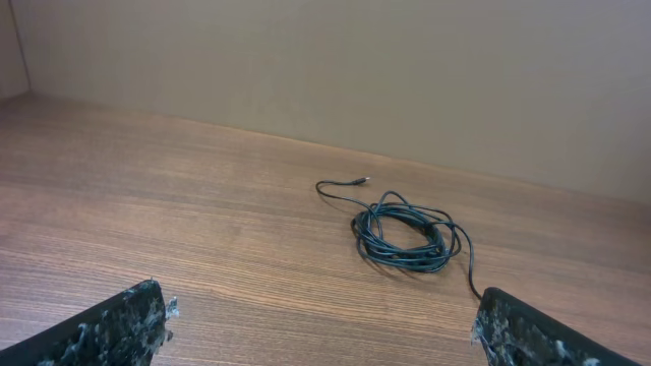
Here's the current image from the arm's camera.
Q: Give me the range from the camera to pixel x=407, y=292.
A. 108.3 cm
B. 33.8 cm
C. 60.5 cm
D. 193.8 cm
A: B
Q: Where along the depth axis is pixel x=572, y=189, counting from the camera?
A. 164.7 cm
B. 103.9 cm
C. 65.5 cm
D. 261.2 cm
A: C
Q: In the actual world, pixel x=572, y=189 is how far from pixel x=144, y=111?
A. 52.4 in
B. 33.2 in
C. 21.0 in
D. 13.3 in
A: B
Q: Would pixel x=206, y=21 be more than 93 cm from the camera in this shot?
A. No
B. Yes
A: A
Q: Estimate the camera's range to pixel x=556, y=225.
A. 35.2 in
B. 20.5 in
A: B
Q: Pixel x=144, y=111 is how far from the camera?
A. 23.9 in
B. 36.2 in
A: A
